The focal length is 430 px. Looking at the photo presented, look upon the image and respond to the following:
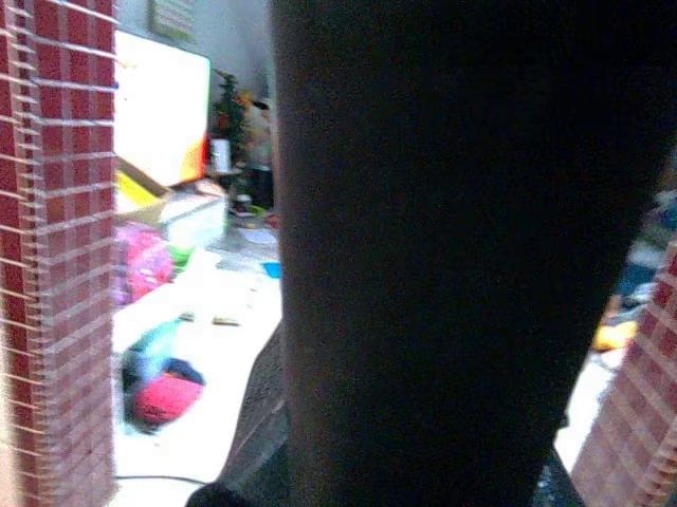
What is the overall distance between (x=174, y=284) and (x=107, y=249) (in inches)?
13.93

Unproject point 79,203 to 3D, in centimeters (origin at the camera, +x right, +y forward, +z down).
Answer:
(-38.9, 66.1, -7.2)

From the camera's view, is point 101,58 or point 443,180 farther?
point 101,58

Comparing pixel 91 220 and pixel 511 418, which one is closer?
pixel 511 418

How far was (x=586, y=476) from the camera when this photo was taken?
2.299ft

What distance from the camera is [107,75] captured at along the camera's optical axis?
0.653 metres

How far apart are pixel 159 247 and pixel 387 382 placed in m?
1.071

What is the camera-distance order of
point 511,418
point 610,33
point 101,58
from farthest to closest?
point 101,58
point 511,418
point 610,33

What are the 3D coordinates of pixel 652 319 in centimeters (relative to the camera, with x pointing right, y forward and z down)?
(48.3, 64.7, 10.5)

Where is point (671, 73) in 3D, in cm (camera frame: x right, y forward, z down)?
(5.2, 6.6, -2.7)

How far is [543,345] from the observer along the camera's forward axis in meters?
0.062

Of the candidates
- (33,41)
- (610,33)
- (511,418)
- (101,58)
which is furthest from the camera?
(101,58)

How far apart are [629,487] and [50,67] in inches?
38.15

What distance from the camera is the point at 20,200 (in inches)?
22.72

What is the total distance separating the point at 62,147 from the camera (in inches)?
23.79

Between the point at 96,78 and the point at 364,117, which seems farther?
the point at 96,78

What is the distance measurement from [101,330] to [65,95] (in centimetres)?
41.4

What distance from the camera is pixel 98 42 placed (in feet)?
2.034

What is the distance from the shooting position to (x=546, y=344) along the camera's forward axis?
6.2cm

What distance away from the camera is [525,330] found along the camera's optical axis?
61mm

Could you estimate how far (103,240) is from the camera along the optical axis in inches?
28.95

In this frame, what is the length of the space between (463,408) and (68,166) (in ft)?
2.297

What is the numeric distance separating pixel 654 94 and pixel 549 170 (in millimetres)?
13
